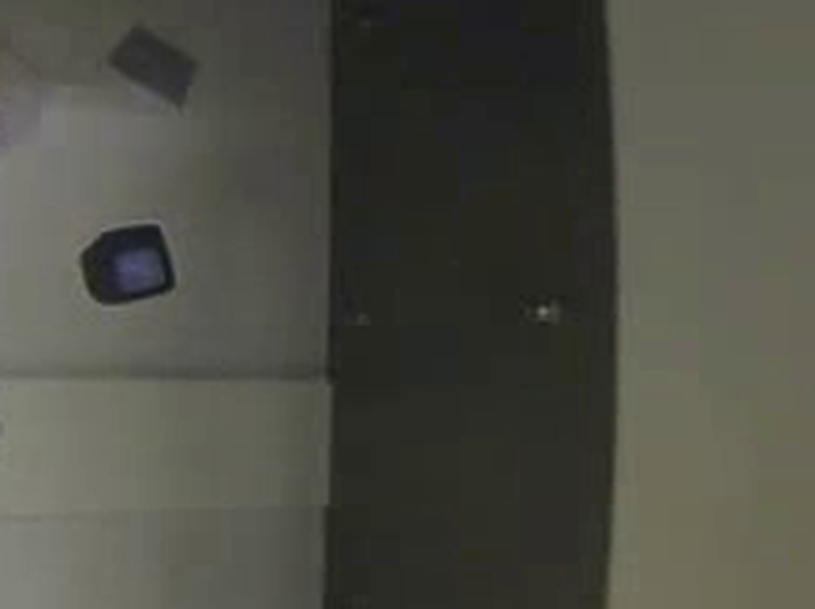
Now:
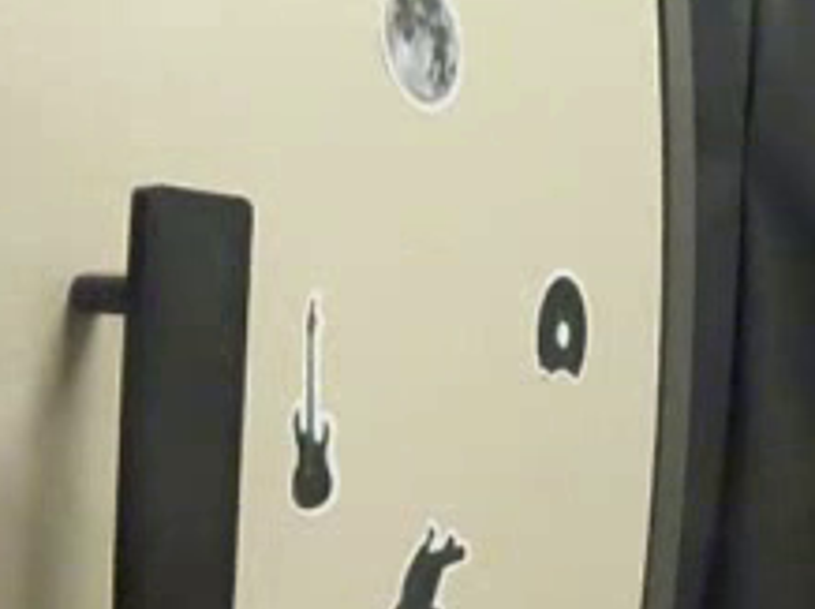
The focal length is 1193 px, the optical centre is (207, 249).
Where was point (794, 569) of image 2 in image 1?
hidden
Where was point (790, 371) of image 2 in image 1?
hidden
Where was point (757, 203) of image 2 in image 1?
hidden
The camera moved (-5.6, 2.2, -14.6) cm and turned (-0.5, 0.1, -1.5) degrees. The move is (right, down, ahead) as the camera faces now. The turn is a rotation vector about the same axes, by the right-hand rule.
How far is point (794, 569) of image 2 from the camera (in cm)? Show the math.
In image 1: hidden, so can't triangulate
Estimated depth ≈ 116.7 cm
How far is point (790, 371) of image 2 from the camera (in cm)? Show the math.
In image 1: hidden, so can't triangulate
Estimated depth ≈ 123.1 cm
